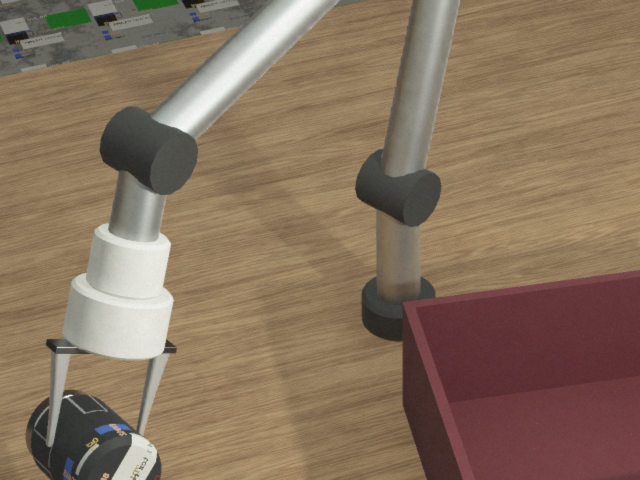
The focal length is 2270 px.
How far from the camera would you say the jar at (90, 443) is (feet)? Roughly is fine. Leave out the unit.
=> 6
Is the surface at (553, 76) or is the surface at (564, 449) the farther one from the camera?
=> surface at (553, 76)
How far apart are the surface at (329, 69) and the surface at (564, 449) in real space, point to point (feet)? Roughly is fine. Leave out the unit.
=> 2
